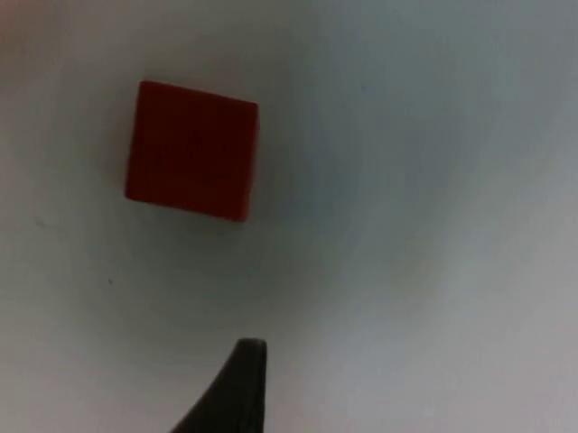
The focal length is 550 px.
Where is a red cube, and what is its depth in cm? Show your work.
Position in the image: (191, 162)
Edges: (132, 142), (254, 160)
Span in pixels = sqrt((254 - 132)^2 + (160 - 142)^2) = 123 px
Physical span: about 5.0 cm
Distance = focal length * physical span / span in pixels = 550 * 5.0 / 123 = 22.4 cm
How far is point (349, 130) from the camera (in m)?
0.277
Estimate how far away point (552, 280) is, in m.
0.276
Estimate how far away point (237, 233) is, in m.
0.275
